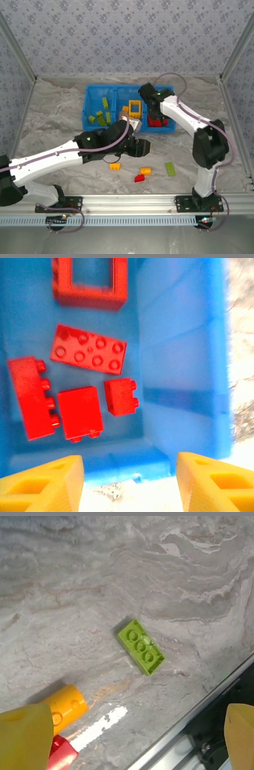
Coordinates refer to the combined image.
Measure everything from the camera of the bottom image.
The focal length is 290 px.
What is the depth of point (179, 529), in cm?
42.7
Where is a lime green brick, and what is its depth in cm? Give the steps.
Pixel: (140, 646)
Edges: (125, 626), (156, 667)
Size in pixels = √((156 − 125)² + (667 − 626)²) = 51 px
Actual size ≈ 6.3 cm
Depth = focal length × actual size / size in pixels = 290 × 6.3 / 51 = 35.8 cm
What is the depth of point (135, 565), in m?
0.374
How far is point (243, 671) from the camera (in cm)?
43.9
